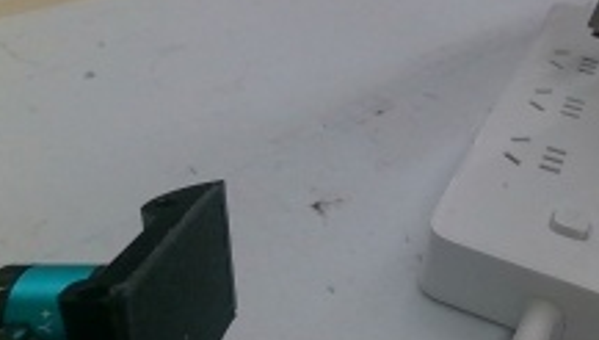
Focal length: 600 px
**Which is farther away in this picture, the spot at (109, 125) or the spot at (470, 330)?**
The spot at (109, 125) lies farther out.

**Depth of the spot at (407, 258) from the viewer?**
219mm from the camera.

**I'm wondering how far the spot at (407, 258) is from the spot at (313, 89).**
My estimate is 125mm.

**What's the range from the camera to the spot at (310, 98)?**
Looks like 308mm.

